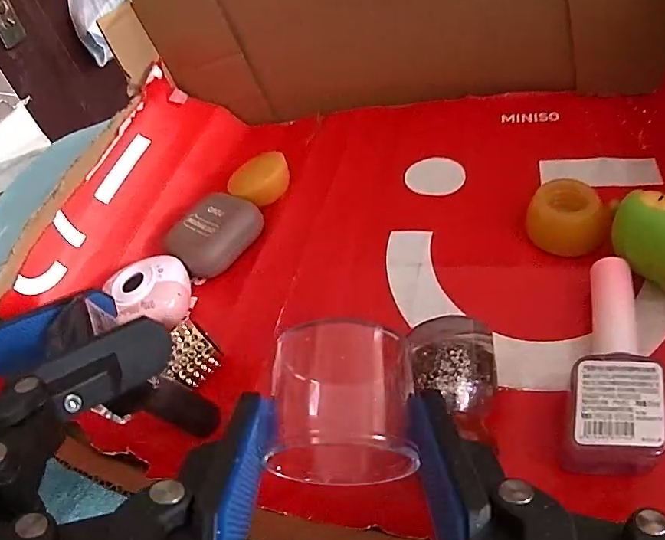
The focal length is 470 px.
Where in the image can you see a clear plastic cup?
[342,367]

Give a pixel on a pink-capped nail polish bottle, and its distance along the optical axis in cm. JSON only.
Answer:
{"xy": [617, 397], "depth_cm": 11.9}

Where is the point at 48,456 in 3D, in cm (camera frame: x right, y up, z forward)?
(-6.7, -4.3, 8.9)

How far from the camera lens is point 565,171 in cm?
21.6

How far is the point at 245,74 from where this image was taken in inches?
12.20

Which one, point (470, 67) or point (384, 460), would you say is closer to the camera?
point (384, 460)

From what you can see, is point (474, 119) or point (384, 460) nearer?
point (384, 460)

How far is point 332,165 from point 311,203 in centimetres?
3.4

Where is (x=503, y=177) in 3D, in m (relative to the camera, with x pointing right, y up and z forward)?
(0.088, 0.048, 0.227)

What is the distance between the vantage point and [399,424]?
0.351ft

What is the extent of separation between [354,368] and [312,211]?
151 mm

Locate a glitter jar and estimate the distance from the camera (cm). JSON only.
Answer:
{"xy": [453, 367], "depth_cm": 14.0}

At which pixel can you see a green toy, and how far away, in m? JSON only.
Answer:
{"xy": [663, 237], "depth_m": 0.137}

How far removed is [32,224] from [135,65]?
0.458 feet

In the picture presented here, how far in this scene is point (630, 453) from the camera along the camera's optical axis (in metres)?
0.109

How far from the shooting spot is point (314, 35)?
27.4cm

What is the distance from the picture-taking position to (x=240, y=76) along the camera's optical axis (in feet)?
1.028

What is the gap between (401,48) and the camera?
0.872ft

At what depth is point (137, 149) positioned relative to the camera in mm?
299

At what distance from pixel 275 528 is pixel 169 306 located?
12.6 centimetres

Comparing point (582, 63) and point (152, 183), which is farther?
point (152, 183)

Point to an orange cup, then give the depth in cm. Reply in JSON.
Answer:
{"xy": [568, 217], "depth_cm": 17.4}
